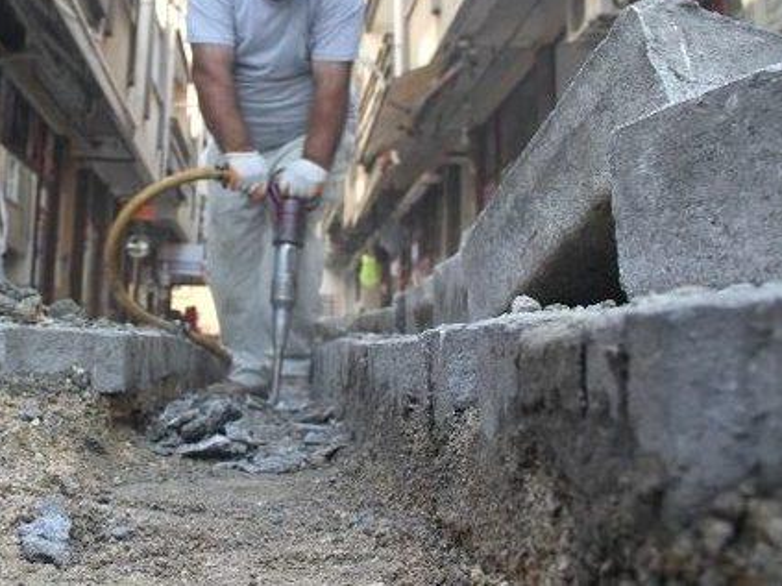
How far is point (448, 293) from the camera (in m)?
3.375
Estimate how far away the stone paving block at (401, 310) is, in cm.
490.2
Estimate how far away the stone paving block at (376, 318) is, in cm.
616.4
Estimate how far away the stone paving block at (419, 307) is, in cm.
423.8
